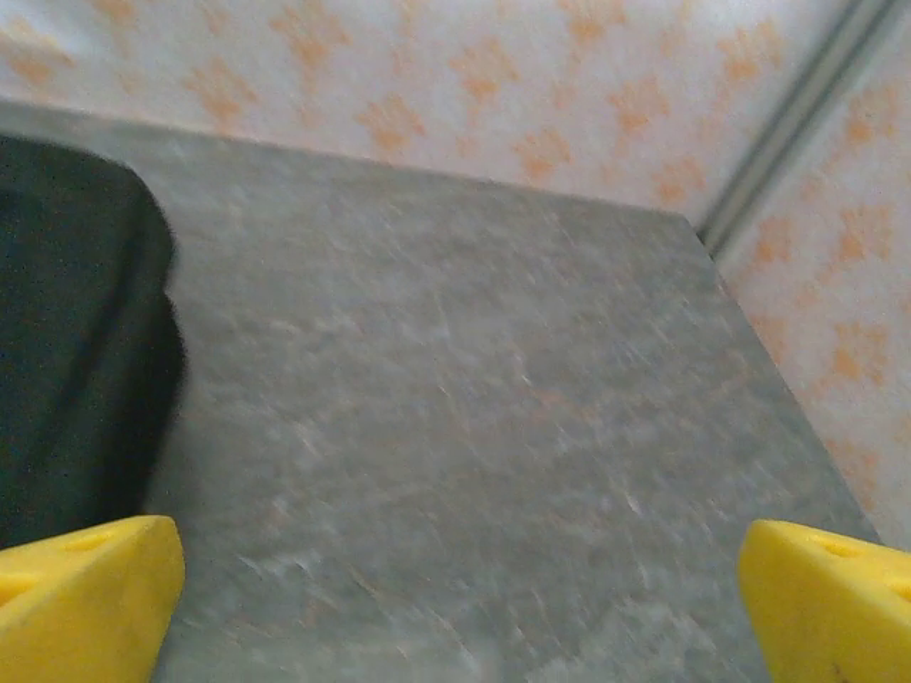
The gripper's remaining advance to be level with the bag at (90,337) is 0.109 metres.
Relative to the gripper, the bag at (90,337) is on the left.
